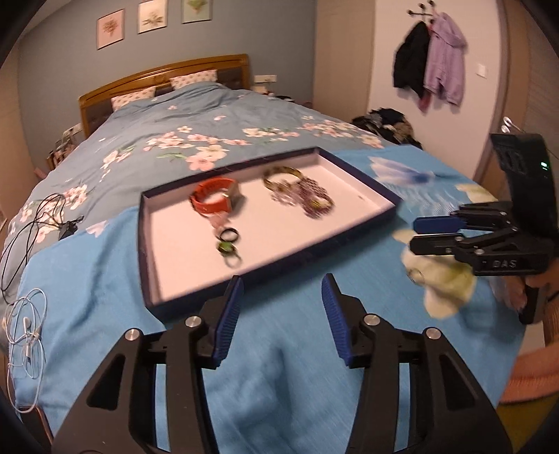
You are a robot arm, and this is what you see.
What depth would a depth sensor at the camera report for the point at (135, 88)? I need it in inches. 53.3 inches.
Where along the depth axis is the point at (218, 330), counting from the camera? I need it in inches. 2.9 inches.
Estimate, in the real 3D scene, the distance from the point at (258, 340) to the point at (153, 324). I need it in inches. 3.7 inches.
I wonder if the point at (258, 340) is further away from the camera than the point at (367, 185). (yes/no) No.
how far is the point at (135, 88) from the point at (163, 243) in real life
I need it in inches. 83.8 inches.
Seen from the camera, which is farther off, the point at (163, 243) or the point at (153, 324)? The point at (163, 243).
Any idea how far the point at (348, 165) is from the point at (367, 185)? I need it in inches. 1.8 inches.
Could you check if the point at (348, 165) is closer to the camera than 6.7 inches? (yes/no) No.
